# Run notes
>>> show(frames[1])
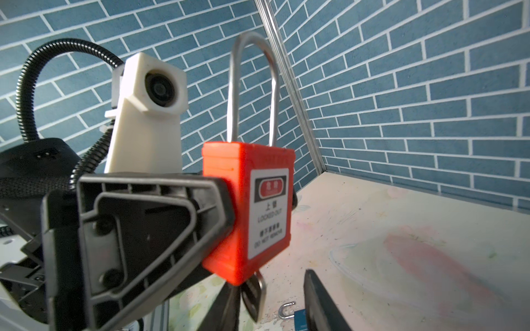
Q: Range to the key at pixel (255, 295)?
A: Depth: 82 mm.
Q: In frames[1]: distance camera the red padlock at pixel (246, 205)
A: It's roughly 63 mm from the lens.
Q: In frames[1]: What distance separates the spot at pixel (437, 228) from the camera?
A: 398 mm or so.
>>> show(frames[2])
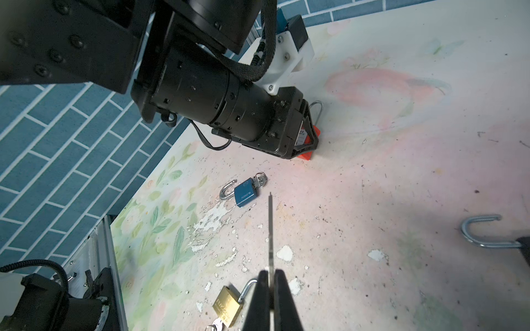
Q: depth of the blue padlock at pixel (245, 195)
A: That's 296 mm.
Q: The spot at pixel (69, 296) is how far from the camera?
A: Roughly 316 mm from the viewpoint.
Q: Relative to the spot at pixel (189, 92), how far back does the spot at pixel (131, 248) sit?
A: 267 mm more distance.
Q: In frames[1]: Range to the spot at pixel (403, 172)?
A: I'd estimate 557 mm.
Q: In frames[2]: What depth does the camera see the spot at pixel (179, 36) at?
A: Somewhere near 131 mm.
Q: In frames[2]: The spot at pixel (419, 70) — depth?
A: 265 mm, roughly.
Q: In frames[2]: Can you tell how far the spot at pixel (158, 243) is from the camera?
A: It's about 371 mm away.
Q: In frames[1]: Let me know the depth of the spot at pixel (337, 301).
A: Roughly 361 mm from the viewpoint.
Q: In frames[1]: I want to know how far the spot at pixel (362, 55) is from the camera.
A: I'd estimate 483 mm.
